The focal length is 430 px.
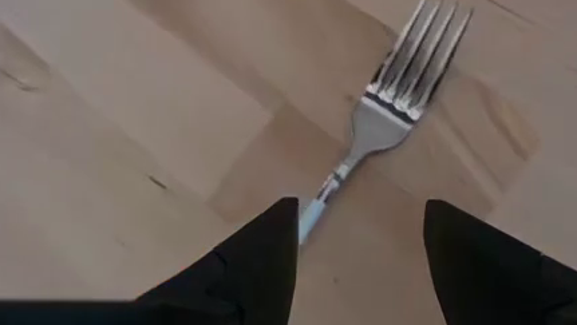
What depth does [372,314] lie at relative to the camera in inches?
5.30

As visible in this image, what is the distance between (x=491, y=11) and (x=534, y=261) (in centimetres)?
11.0

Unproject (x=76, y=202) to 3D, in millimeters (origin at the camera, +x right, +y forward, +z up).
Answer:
(-78, 169, -15)

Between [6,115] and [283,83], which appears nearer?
[283,83]

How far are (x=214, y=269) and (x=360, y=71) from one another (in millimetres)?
104

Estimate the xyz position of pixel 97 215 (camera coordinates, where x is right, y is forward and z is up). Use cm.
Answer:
(-6.9, 16.6, -1.9)

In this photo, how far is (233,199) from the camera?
15.4 centimetres

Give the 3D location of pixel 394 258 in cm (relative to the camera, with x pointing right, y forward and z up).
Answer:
(3.4, 13.7, -3.1)

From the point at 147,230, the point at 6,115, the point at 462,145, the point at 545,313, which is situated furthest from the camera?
the point at 6,115

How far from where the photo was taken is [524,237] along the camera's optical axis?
128 millimetres

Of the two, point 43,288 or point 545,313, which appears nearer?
point 545,313

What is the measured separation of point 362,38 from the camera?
0.156 metres

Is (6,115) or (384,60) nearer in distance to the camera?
(384,60)

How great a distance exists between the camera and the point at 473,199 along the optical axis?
5.30 inches

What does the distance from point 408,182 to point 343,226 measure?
26 millimetres

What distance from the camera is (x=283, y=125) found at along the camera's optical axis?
0.512 ft

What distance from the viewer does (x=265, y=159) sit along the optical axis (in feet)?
0.507

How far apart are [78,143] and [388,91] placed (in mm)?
120

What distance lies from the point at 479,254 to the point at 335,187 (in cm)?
7.3

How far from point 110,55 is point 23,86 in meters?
0.039

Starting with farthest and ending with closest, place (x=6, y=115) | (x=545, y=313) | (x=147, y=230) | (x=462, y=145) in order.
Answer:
(x=6, y=115) > (x=147, y=230) > (x=462, y=145) > (x=545, y=313)

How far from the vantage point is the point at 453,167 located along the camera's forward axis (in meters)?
0.138

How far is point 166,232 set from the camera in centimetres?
15.7
